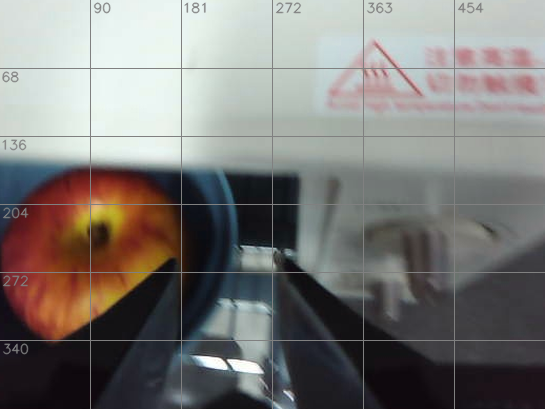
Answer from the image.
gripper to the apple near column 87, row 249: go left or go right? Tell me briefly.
Left for the apple near column 87, row 249.
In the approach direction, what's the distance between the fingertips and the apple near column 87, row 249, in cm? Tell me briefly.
Still 3.6 cm.
